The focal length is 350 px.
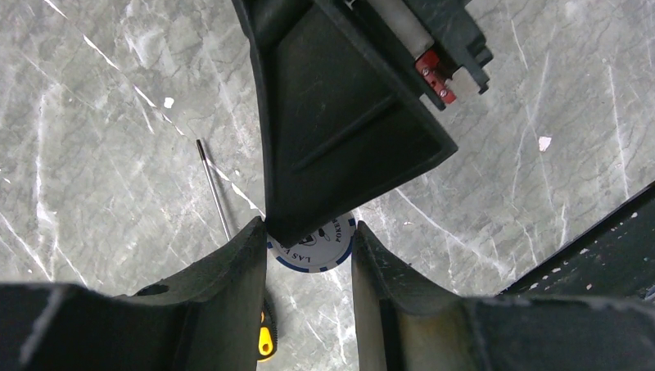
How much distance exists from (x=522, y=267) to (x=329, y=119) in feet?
0.709

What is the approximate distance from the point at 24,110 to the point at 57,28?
5.8cm

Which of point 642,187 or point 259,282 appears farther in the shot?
point 642,187

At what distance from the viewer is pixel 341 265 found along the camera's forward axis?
25.4 cm

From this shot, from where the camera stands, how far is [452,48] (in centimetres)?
9.7

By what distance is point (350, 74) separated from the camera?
103mm

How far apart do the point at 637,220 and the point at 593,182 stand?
0.149 feet

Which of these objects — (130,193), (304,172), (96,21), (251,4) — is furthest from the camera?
(130,193)

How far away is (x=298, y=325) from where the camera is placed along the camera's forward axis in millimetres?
267

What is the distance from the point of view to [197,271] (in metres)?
0.089

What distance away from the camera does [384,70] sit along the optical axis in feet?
0.305

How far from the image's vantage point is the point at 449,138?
3.91 inches

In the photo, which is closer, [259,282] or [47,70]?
[259,282]

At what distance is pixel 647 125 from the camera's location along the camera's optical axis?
228 mm

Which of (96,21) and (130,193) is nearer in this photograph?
(96,21)

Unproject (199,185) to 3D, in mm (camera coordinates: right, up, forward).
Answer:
(-86, 0, 237)

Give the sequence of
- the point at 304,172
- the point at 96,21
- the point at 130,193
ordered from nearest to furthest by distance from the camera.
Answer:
1. the point at 304,172
2. the point at 96,21
3. the point at 130,193

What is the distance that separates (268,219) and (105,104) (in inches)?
6.24

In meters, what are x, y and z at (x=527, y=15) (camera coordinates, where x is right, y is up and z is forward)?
(0.121, 0.103, 0.211)

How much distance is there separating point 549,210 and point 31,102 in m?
0.350

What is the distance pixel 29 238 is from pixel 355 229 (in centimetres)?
24.8

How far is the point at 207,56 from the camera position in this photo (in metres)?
0.216

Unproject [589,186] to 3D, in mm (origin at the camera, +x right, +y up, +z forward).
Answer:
(179, -1, 239)
